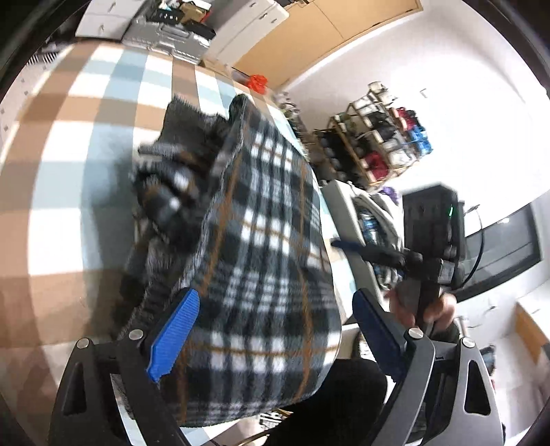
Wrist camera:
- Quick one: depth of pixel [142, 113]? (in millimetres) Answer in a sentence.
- From where the picture was taken, pixel [142, 113] is about 228 mm away.
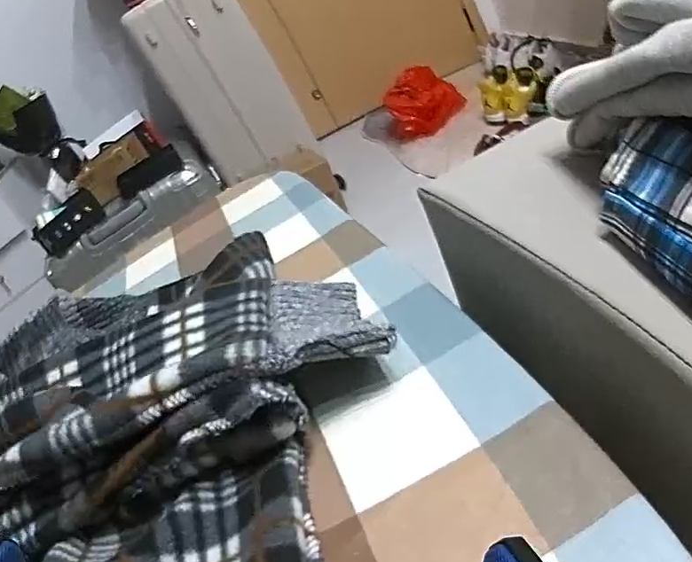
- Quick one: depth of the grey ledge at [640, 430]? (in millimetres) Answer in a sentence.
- From where the picture was taken, the grey ledge at [640, 430] is about 205 mm away.
